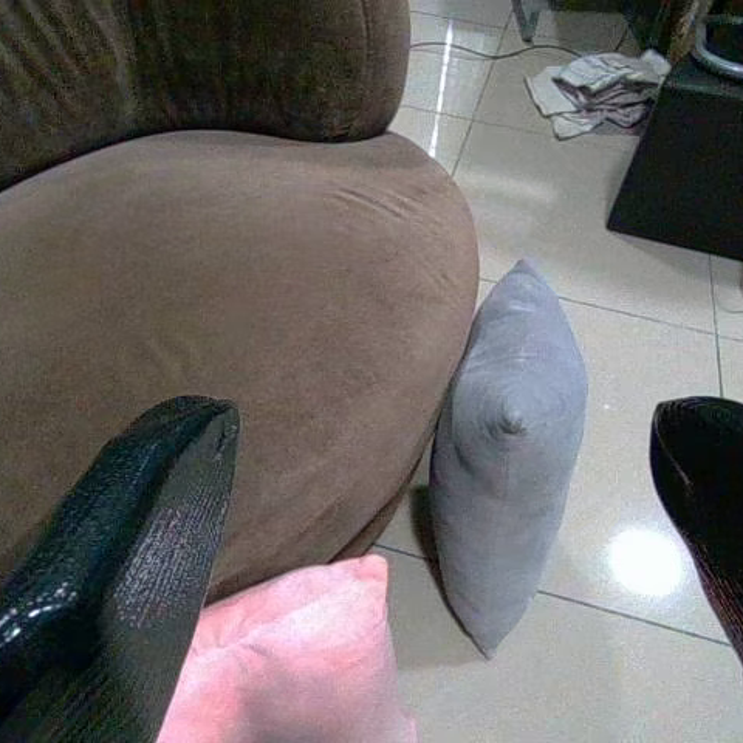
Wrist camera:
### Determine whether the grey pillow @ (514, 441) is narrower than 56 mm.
nope

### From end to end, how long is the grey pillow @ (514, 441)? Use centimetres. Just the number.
41.0

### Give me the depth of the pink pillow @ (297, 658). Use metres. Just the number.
0.439

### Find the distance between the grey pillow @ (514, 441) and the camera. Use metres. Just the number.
0.531

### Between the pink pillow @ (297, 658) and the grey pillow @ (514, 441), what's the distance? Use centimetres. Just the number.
23.7

